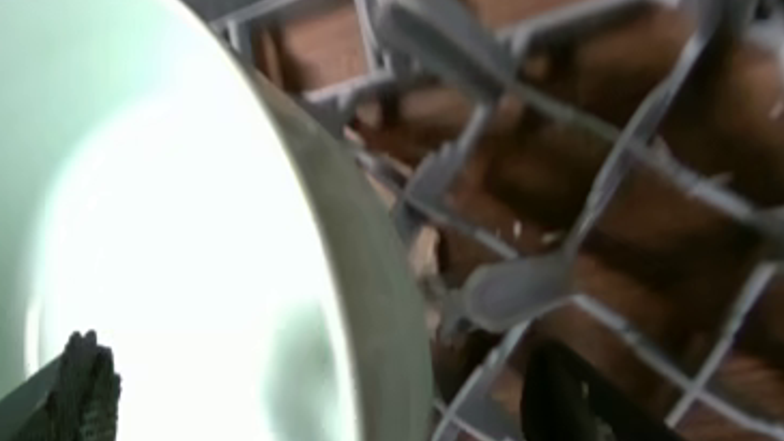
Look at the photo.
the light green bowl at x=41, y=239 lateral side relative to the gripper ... left
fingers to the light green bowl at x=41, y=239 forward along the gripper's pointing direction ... 5 cm
